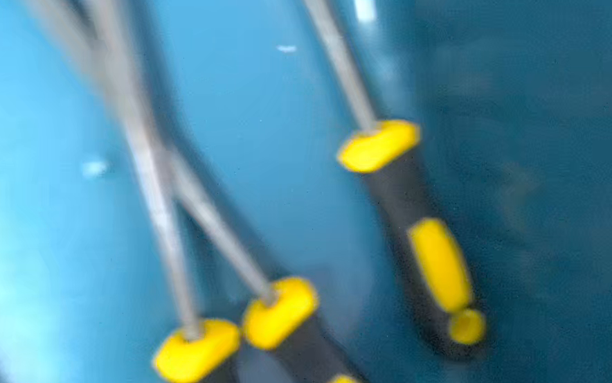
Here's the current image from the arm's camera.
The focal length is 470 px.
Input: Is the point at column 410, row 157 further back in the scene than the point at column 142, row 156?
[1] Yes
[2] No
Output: [1]
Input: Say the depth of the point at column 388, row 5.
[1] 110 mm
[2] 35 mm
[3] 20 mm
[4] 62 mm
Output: [1]
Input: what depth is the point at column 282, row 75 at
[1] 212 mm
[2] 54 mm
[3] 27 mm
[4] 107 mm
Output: [4]
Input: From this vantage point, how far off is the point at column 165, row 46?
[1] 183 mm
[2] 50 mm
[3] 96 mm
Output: [3]
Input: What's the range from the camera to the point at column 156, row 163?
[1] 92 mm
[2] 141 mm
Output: [1]
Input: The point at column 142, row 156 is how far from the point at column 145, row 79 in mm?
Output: 16 mm
